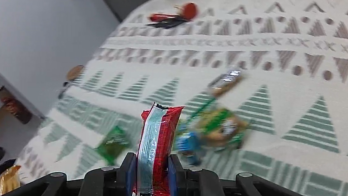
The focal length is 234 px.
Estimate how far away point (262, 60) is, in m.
0.324
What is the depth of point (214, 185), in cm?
8.2
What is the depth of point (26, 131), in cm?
165.8
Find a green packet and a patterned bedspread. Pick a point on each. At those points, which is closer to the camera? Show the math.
Green packet: pixel (112, 144), depth: about 36.1 cm
Patterned bedspread: pixel (286, 71), depth: about 28.6 cm
Compare the depths: 28.6 < 36.1
Closer to the camera: patterned bedspread
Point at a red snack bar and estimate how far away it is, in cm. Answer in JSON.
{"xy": [157, 143], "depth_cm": 13.9}
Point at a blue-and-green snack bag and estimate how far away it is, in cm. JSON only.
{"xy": [188, 143], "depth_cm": 26.7}
